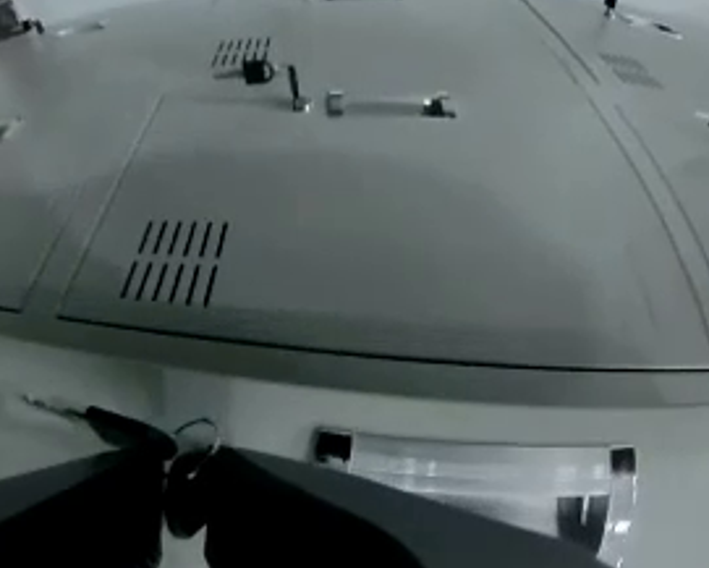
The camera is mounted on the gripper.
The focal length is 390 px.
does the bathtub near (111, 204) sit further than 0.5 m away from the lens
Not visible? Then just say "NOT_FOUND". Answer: NOT_FOUND
What's the spatial distance between the spot at (378, 425) and the spot at (226, 51)? (in metres) Answer: about 0.424 m
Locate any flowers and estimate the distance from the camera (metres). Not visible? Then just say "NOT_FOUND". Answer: NOT_FOUND
Is a handle in the frame? Answer: yes
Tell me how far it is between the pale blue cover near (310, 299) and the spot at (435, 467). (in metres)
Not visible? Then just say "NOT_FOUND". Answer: NOT_FOUND
Would you say the spot at (398, 95) sits under 0.19 m away from the camera? Answer: no
